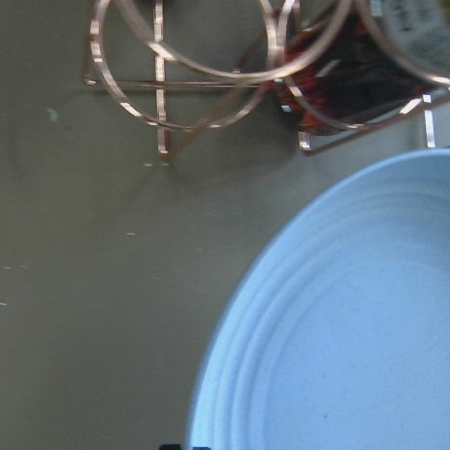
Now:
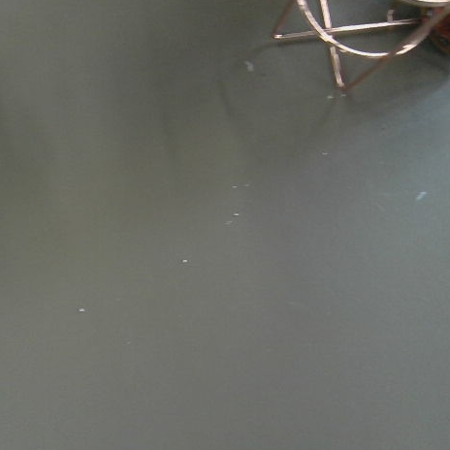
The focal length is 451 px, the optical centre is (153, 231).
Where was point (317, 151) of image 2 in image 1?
[122, 231]
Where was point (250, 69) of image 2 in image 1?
[53, 119]
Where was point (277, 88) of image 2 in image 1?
[82, 145]
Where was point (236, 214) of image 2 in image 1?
[4, 303]
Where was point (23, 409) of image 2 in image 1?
out of view
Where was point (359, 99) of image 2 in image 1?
[182, 171]
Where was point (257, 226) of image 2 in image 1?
[31, 321]
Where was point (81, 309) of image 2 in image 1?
out of view
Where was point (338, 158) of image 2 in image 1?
[148, 242]
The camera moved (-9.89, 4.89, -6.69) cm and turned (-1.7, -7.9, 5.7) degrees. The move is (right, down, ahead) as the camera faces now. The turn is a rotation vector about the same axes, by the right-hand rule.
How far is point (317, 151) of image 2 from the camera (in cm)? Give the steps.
In image 1: (122, 231)
Lens distortion: small
With the camera's turn undone = (122, 231) rotated by (1.7, 7.9, -5.7) degrees = (184, 218)
Shift in x = 184 - 317 = -133 px
Pixels from centre = 184 - 153 = 31 px
Depth = (focal length * move right - pixels from centre * move ahead) / shift = (451 * (-9.89) - 31 * (-6.69)) / (-133) = (-4460.39 - (-207.39)) / (-133) = -4253 / (-133) = 32.0 cm
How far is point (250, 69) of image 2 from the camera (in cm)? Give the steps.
In image 1: (53, 119)
Lens distortion: small
With the camera's turn undone = (53, 119) rotated by (1.7, 7.9, -5.7) degrees = (105, 115)
Shift in x = 105 - 250 = -145 px
Pixels from centre = 105 - 153 = -48 px
Depth = (focal length * move right - pixels from centre * move ahead) / shift = (451 * (-9.89) - (-48) * (-6.69)) / (-145) = (-4460.39 - 321.12) / (-145) = -4781.51 / (-145) = 33.0 cm
